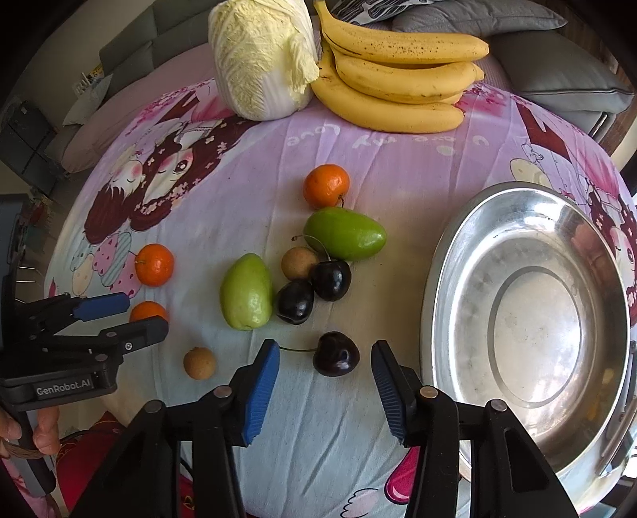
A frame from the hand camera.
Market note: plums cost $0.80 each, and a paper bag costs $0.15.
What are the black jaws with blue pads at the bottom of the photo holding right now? Nothing
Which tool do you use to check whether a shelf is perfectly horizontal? A spirit level
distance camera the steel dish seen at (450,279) 139 millimetres
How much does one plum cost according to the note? $0.80
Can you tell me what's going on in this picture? Robot grippers reach over a table with a cartoon-print cloth, where assorted fruit, a napa cabbage and a round metal dish are laid out.
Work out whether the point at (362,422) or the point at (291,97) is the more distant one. the point at (291,97)
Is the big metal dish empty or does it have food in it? Empty
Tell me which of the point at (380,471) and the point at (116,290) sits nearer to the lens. the point at (380,471)
